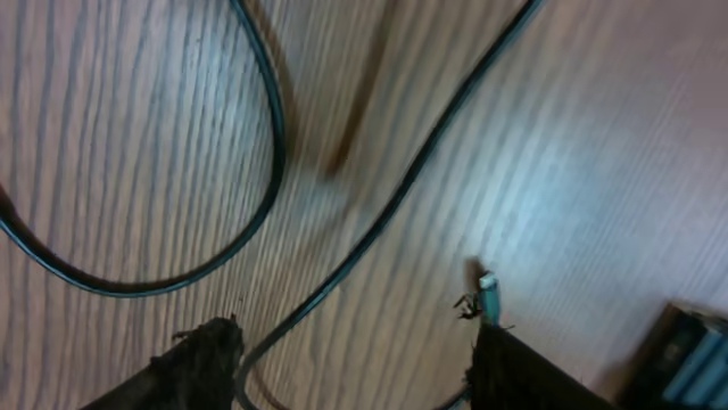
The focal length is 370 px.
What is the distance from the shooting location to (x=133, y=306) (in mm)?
186

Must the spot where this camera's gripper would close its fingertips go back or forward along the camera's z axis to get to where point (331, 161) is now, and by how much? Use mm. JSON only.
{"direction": "forward", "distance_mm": 73}

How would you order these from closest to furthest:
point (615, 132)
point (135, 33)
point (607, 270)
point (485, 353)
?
point (485, 353)
point (135, 33)
point (615, 132)
point (607, 270)

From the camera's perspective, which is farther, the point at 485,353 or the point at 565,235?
the point at 565,235

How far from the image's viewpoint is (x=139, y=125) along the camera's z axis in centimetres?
15.6

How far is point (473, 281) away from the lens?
0.647 feet

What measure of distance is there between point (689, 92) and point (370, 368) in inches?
8.35

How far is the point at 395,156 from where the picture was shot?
17.0cm

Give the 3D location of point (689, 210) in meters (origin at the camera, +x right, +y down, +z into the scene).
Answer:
(0.173, 0.004, 0.192)

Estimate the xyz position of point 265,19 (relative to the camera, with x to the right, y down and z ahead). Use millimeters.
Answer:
(-38, -73, 146)

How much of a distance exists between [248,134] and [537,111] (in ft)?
0.43

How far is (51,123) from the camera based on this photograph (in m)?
0.15

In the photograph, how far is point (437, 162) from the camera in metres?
0.17

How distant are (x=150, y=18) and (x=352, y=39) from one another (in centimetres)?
7.9

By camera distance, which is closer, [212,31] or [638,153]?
[212,31]

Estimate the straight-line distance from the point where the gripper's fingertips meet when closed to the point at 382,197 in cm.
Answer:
9.0

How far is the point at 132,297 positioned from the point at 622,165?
0.25 meters

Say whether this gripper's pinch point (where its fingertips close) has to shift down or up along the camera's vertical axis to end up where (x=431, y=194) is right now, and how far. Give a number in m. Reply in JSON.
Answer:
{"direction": "up", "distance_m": 0.039}

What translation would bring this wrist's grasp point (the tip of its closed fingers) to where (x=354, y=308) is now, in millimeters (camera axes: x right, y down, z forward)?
(-3, 21, 102)

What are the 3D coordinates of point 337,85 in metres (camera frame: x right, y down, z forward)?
(-0.010, -0.050, 0.157)

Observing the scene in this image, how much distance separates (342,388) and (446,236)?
0.11 meters

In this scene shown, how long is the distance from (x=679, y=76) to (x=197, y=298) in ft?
0.83

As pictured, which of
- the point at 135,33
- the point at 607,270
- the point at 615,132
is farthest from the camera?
the point at 607,270

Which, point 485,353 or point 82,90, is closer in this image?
point 485,353

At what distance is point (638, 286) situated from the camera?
0.21 meters

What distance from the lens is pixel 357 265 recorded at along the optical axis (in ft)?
0.62

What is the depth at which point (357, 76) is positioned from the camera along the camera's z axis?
15.6 cm
